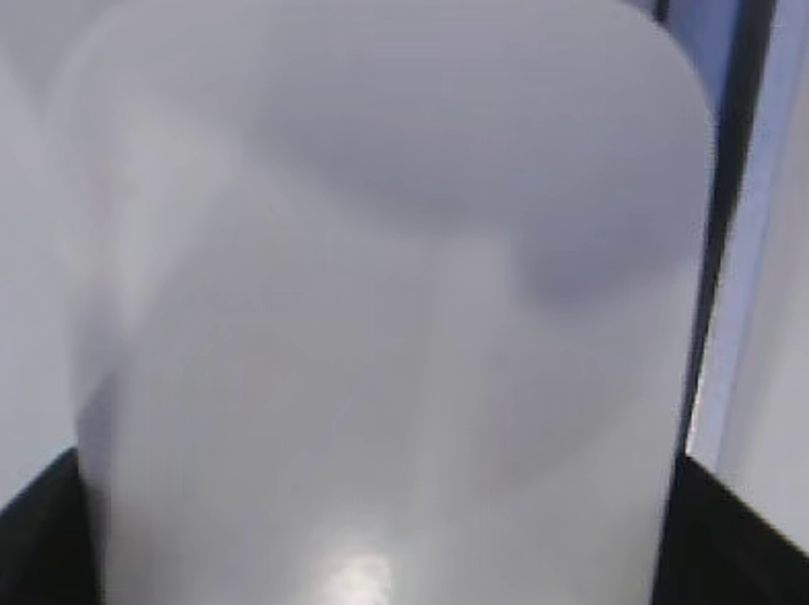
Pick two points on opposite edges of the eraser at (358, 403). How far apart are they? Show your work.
Actual span ≈ 6.0 cm
Edge pixels: (79, 403), (680, 403)
Apparent span = 680 − 79 = 601 px
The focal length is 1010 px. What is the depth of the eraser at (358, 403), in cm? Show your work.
Distance = focal length × actual span ÷ apparent span = 1010 × 6.0 ÷ 601 = 10.1 cm
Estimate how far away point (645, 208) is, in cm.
9.4
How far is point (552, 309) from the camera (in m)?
0.10
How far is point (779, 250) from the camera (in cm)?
16.6
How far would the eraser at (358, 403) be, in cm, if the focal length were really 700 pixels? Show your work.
Distance = focal length × actual span ÷ apparent span = 700 × 6.0 ÷ 601 = 7.0 cm
